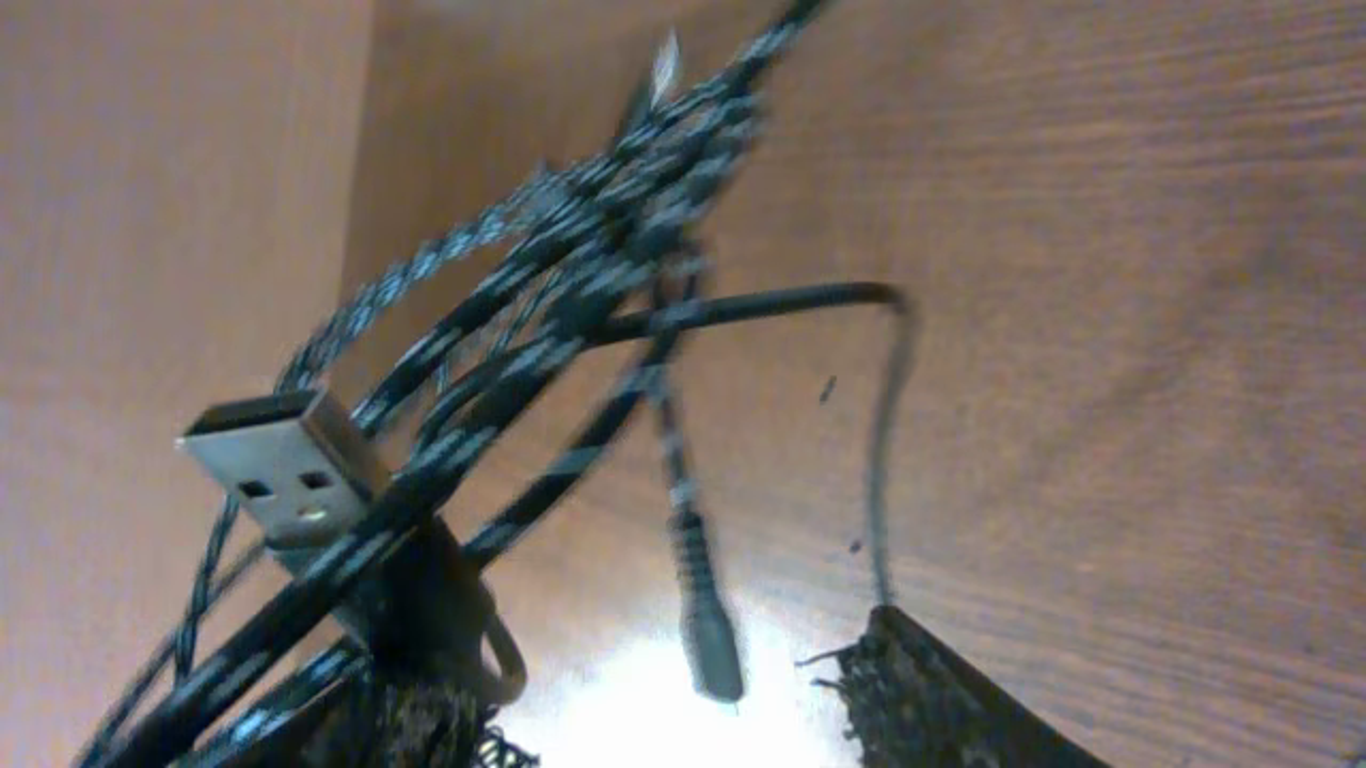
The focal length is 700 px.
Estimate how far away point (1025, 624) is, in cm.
23.0
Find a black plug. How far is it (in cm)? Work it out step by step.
Pixel: (709, 630)
Endpoints: (679, 512), (724, 701)
Apparent size = √((724 - 679)² + (701 - 512)²) = 194 px
Physical size ≈ 8.8 cm
Depth = focal length · physical size / apparent size = 700 · 8.8 / 194 = 31.8 cm
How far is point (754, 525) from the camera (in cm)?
30.9
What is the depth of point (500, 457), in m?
0.452
